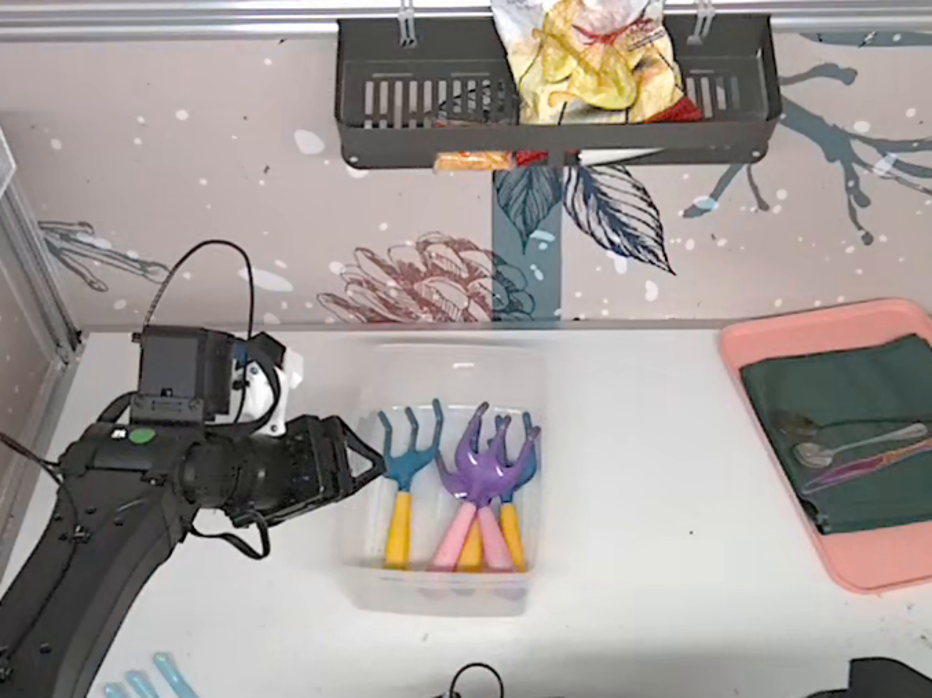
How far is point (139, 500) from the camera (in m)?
0.576
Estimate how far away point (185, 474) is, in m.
0.620
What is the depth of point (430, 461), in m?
1.063
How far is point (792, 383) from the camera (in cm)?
116.5
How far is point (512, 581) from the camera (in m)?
0.958
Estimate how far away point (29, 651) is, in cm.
48.1
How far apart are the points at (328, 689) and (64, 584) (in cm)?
45.6
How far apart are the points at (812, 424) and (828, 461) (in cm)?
5.7
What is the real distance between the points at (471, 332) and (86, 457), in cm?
70.5
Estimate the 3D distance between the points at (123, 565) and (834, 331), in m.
0.935
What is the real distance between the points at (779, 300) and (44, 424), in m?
0.921
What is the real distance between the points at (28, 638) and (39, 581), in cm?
4.0
